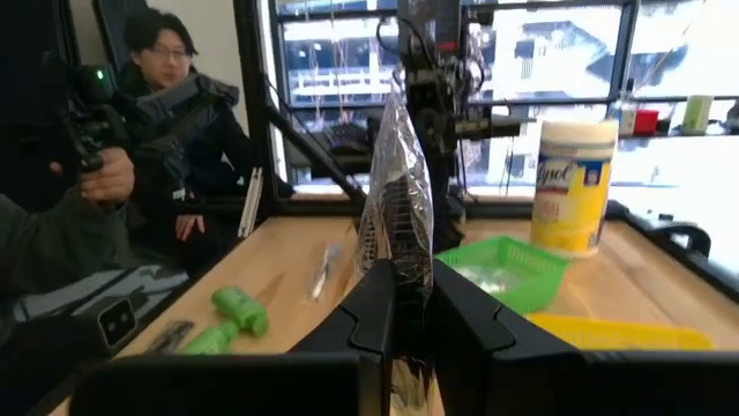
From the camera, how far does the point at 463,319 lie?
0.227ft

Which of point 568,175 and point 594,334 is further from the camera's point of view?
point 568,175

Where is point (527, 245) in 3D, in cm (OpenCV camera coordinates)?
(20.6, 5.0, 51.8)

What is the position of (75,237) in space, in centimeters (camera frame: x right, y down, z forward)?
(-59.5, 5.5, 73.5)

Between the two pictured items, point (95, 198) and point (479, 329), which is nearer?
point (479, 329)

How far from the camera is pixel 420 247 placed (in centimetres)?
9.7

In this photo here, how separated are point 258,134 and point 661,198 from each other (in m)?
3.66

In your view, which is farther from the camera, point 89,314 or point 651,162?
point 651,162

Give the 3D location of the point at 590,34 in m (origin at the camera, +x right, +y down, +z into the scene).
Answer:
(1.859, -1.529, 3.261)

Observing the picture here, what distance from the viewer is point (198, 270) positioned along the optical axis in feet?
1.94

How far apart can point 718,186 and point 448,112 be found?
390.7 centimetres

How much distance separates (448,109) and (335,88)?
3.11 m

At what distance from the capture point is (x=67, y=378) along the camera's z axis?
0.38 metres

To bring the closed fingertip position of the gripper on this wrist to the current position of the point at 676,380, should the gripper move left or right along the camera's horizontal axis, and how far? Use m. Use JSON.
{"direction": "right", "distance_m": 0.018}

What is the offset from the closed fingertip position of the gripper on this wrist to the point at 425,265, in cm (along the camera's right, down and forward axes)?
(0.2, -0.4, -1.4)

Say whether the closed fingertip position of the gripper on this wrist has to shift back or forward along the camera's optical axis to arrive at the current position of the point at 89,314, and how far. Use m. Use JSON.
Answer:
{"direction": "forward", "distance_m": 0.283}

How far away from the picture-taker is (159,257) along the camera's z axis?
4.879ft

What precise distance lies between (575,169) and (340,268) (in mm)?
380

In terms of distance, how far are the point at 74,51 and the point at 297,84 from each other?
5.574 ft

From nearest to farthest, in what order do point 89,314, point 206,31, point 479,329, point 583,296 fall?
point 479,329 < point 89,314 < point 583,296 < point 206,31

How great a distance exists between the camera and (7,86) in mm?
2084

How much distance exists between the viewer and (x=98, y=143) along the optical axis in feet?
2.14

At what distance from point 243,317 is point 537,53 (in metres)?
3.67

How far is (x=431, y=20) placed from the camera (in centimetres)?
124.7

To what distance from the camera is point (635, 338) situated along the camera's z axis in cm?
34.3

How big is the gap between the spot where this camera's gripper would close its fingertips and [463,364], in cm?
4.1

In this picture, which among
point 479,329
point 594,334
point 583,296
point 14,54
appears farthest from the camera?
point 14,54
